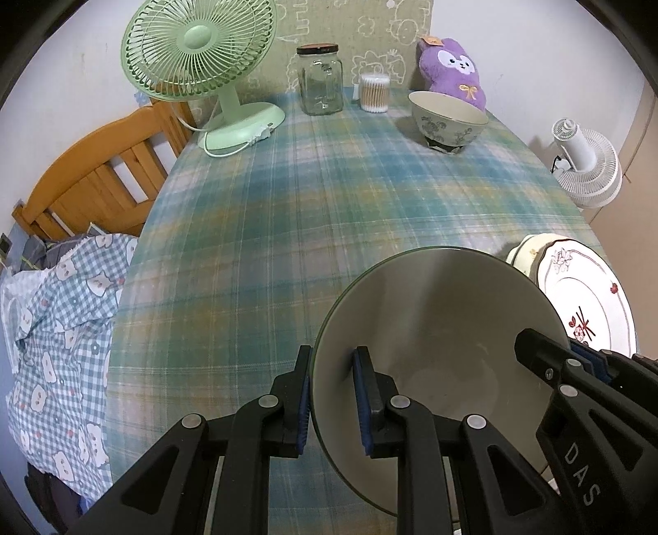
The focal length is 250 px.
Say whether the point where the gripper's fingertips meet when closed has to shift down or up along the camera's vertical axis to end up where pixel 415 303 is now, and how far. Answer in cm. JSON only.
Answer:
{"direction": "up", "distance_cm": 2.6}

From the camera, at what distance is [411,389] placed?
14.5 centimetres

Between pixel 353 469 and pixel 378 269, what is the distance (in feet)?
0.29

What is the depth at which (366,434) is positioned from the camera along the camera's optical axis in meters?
0.07

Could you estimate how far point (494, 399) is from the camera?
0.12 meters

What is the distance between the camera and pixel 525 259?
0.569ft

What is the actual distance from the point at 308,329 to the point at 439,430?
0.473 feet

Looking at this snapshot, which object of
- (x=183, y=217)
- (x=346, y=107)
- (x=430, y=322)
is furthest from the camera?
(x=346, y=107)

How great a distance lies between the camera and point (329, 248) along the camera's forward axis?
23.8 centimetres

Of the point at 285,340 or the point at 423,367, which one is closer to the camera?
the point at 423,367

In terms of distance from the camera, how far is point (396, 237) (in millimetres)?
240

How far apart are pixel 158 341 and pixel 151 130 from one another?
53.2 centimetres

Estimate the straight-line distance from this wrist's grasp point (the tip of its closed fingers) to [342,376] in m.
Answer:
0.03

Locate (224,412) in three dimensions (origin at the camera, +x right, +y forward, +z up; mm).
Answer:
(-85, 170, -99)

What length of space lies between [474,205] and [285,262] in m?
0.23

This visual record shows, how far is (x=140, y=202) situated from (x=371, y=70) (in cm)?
74.5

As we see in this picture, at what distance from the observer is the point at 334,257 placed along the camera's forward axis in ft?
0.76

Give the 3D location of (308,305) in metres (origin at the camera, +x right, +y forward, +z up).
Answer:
(-0.020, 0.211, -0.015)

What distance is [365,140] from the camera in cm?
33.3

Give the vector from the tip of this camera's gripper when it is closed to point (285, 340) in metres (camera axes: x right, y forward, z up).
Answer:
(-0.037, 0.067, -0.008)

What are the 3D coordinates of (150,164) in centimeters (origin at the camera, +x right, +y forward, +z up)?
(-47.7, 47.9, 32.1)

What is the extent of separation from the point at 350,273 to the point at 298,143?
0.800 ft

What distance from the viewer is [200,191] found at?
29.7 cm

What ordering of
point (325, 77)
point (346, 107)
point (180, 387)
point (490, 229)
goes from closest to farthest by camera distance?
point (180, 387)
point (490, 229)
point (325, 77)
point (346, 107)

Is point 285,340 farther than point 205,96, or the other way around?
point 205,96

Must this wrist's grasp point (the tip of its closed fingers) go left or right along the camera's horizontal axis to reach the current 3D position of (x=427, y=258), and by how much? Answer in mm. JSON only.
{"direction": "right", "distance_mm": 49}

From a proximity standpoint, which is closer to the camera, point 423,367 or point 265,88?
point 423,367
